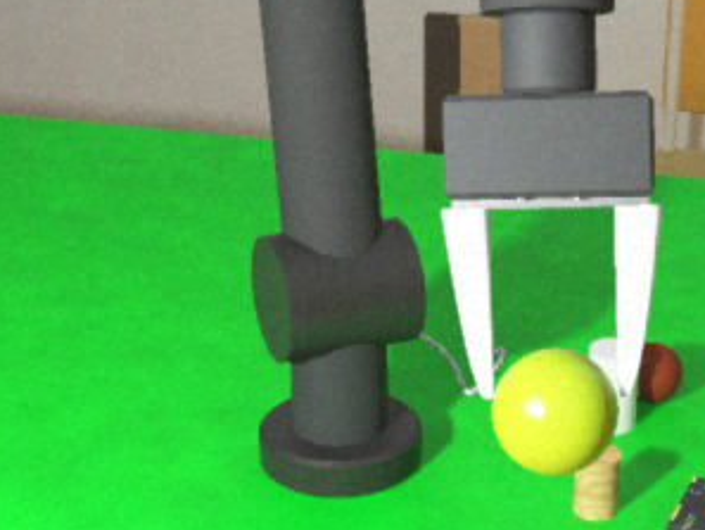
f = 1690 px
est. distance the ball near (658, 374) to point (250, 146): 2.8 feet
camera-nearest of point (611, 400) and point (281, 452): point (611, 400)
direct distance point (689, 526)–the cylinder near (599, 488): 0.3 feet
